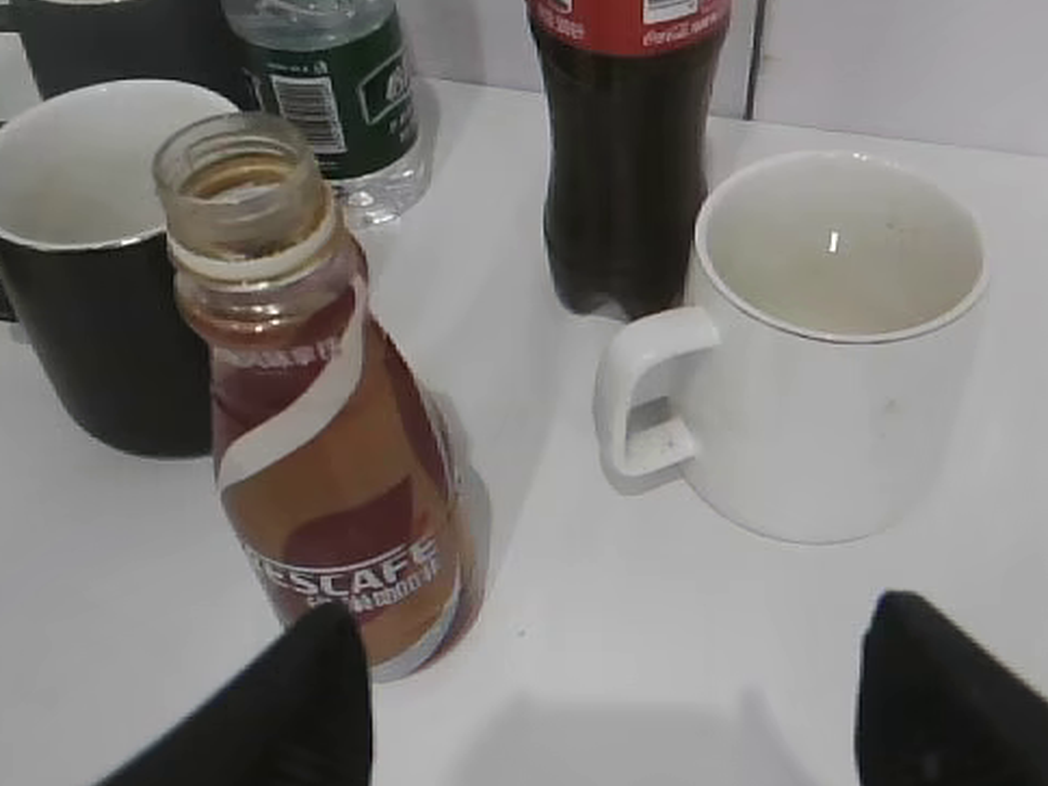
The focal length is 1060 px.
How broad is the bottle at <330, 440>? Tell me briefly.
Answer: Best guess: 4.0 centimetres.
